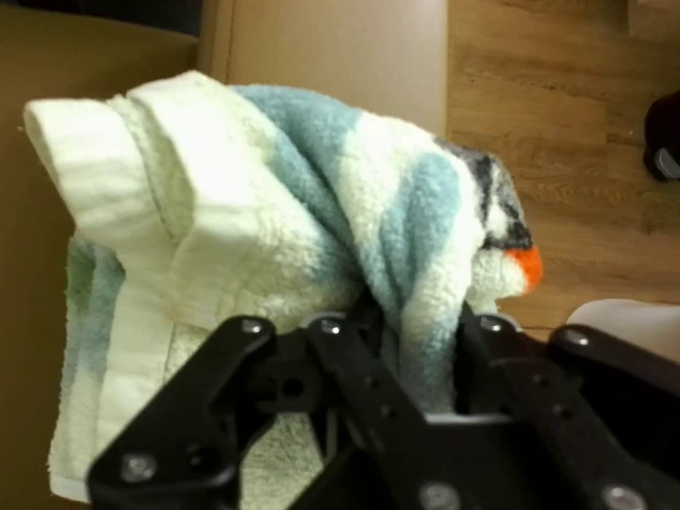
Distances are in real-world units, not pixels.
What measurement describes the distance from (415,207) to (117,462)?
3.76 inches

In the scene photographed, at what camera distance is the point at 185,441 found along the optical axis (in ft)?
0.29

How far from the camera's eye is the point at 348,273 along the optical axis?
0.15 metres

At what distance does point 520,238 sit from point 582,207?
1035 mm

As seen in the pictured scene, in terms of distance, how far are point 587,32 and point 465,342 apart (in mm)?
1248

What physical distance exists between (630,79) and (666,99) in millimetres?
85

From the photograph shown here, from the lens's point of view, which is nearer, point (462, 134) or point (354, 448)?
point (354, 448)

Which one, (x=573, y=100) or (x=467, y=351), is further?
(x=573, y=100)

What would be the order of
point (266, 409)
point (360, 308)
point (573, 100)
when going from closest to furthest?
point (266, 409) → point (360, 308) → point (573, 100)

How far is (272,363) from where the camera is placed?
0.12 metres

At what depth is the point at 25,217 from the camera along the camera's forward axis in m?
0.36

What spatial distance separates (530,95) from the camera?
1087mm

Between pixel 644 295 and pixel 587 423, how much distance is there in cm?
118.3

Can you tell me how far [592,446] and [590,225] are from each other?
3.666 ft

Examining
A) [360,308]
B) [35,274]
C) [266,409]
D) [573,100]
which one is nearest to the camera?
[266,409]

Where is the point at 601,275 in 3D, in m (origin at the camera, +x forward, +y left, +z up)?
(1.087, -0.530, -0.041)

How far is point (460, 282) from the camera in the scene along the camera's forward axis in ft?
0.45

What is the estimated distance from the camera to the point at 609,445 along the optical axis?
8.6 centimetres

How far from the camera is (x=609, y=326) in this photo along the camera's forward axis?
949 millimetres

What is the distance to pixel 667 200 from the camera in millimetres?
1171

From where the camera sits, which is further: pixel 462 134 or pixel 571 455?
pixel 462 134

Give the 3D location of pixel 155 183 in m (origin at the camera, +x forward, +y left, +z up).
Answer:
(0.148, 0.053, 0.021)

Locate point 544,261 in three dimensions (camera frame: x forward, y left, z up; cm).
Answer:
(104.6, -40.1, -1.2)
